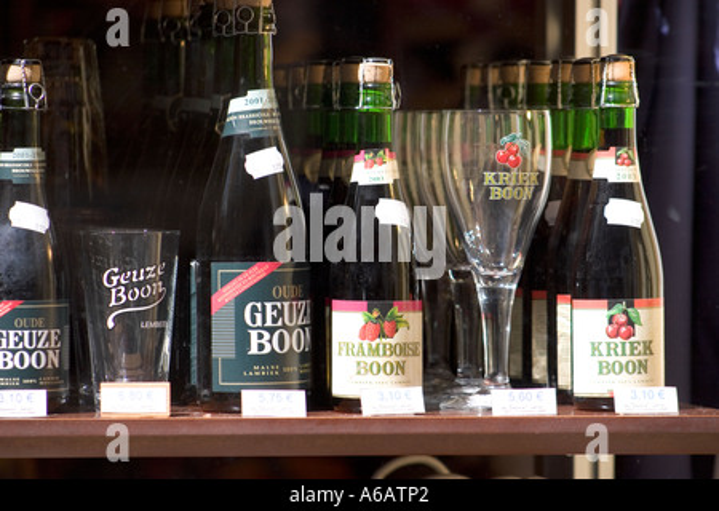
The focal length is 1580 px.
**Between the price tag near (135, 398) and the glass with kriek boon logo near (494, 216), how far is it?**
30.0 centimeters.

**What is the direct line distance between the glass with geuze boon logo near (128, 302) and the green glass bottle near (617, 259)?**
37.5 centimeters.

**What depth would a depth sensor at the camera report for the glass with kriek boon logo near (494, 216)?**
119.4 centimeters.

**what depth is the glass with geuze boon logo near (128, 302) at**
117.7 centimeters.

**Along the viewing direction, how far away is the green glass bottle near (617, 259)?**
122.1 centimeters.

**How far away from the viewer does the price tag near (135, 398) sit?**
115.9 centimeters.

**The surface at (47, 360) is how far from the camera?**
118.1 centimeters.

